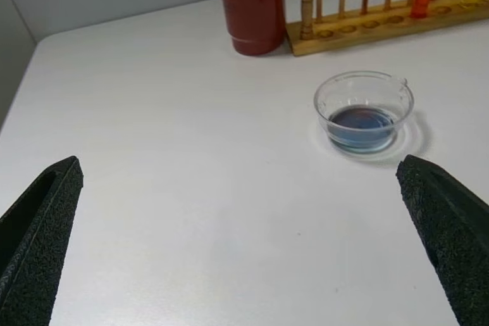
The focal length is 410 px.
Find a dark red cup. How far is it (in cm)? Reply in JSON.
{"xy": [255, 33], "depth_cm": 50.3}
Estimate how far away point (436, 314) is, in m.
0.27
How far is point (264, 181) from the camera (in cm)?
38.4
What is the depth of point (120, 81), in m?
0.55
